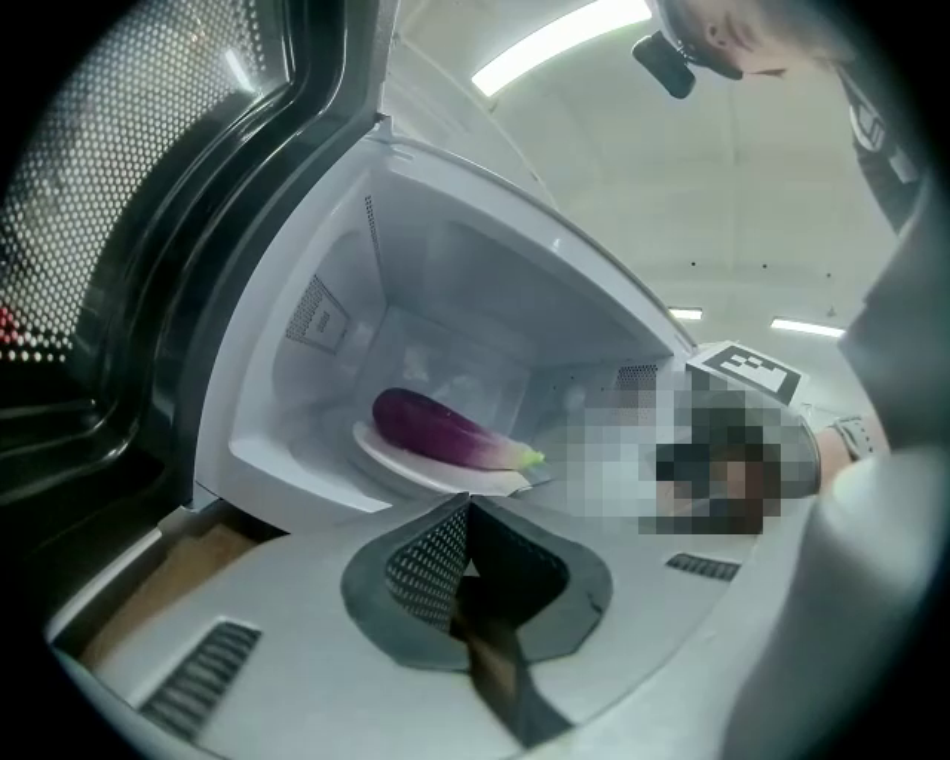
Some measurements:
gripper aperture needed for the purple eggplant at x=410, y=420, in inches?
1.4 inches
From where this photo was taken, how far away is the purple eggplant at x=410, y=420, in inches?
6.1 inches
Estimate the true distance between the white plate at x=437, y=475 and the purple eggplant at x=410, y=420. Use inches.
1.7 inches
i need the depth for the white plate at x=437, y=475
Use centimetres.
14.8 centimetres
